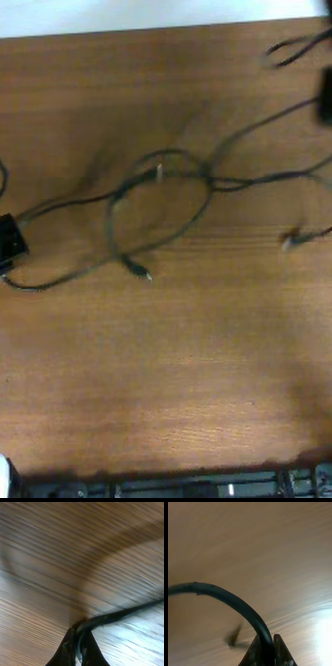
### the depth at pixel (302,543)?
Maybe 10.4 inches.

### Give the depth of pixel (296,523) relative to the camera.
Its depth is about 10.1 inches.

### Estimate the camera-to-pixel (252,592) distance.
It's 11.0 inches away.

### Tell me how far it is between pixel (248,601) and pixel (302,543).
It's about 5.4 inches.

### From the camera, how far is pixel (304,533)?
It's 10.3 inches away.

